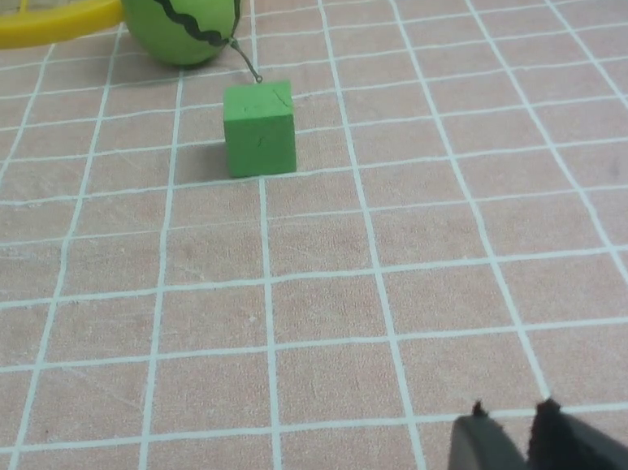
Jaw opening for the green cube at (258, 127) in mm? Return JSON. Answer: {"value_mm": 36}
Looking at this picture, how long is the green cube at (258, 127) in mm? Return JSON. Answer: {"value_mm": 51}
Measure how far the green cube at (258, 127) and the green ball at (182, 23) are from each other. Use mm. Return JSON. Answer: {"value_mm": 116}
